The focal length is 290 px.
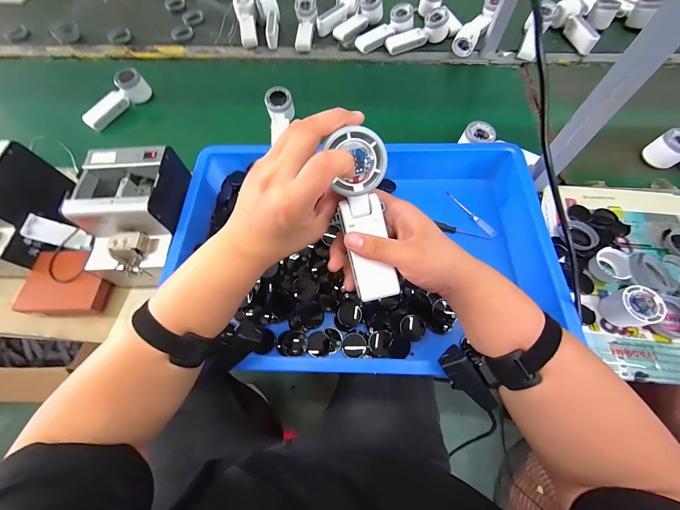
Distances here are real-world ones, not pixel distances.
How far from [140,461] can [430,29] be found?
3.350 feet

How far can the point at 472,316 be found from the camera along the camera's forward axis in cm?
29.4

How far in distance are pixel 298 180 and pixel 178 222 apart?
315 mm

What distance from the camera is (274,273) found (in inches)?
17.68

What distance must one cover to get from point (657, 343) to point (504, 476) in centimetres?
70.2

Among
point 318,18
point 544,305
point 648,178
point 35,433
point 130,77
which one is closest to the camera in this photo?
point 35,433

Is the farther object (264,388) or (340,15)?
(264,388)

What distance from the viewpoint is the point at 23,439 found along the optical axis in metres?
0.25

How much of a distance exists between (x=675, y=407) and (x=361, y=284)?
943 millimetres

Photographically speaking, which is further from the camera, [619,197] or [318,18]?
[318,18]

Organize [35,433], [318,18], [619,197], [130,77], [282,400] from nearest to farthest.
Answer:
[35,433] < [619,197] < [130,77] < [318,18] < [282,400]

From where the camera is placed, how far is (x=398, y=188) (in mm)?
554

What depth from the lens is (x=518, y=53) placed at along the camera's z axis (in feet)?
2.48

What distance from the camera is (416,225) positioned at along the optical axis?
0.893 feet

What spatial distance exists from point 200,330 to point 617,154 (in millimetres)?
928

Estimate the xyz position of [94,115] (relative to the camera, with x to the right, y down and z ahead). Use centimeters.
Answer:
(-57.5, -32.6, 67.1)

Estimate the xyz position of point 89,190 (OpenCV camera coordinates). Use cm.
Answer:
(-38.6, -9.9, 44.2)

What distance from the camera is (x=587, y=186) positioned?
56.5 centimetres

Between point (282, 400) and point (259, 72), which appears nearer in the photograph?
point (259, 72)

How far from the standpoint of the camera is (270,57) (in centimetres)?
80.0

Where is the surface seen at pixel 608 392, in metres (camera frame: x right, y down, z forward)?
(0.243, 0.125, 0.260)

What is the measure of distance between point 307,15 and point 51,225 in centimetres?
80.1

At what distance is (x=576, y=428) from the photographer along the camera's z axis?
0.895ft
